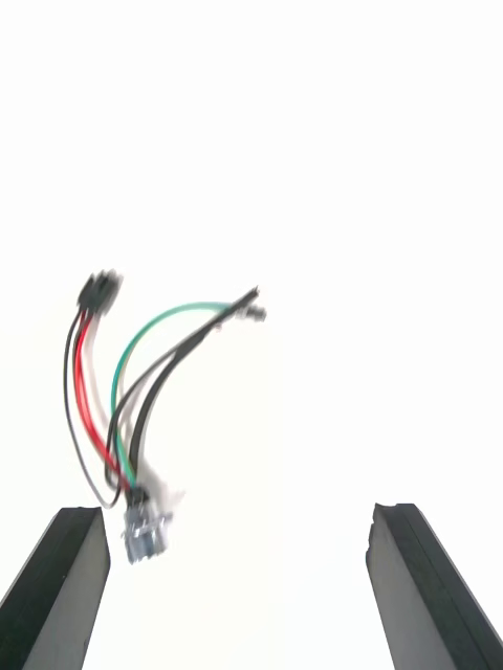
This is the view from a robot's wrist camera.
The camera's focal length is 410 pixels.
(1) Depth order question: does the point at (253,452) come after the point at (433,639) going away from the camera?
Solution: Yes
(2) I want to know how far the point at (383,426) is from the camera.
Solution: Approx. 27 cm
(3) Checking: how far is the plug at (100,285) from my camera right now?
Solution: Approx. 24 cm
